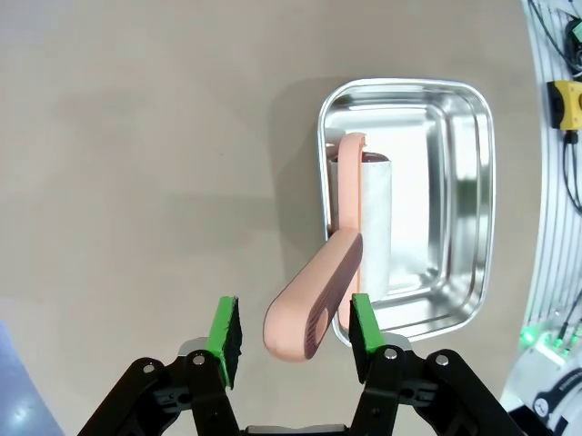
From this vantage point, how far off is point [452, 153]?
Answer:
24.2 centimeters
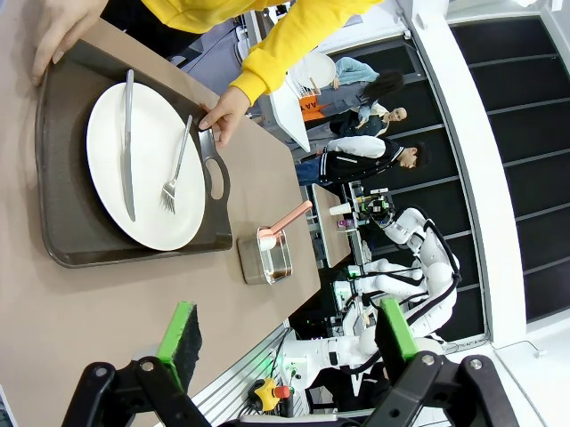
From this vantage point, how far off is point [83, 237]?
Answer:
31.5 centimeters
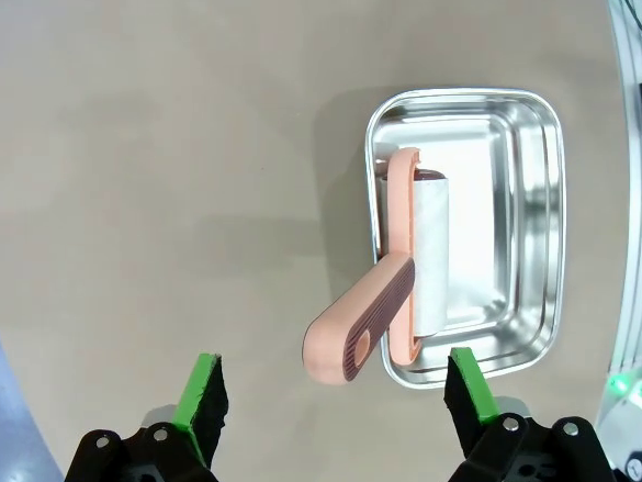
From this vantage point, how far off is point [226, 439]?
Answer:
30.8 centimeters
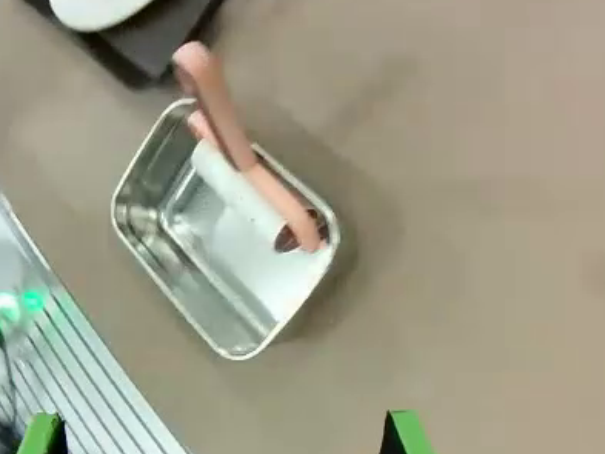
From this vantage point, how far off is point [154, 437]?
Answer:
64.1 centimeters
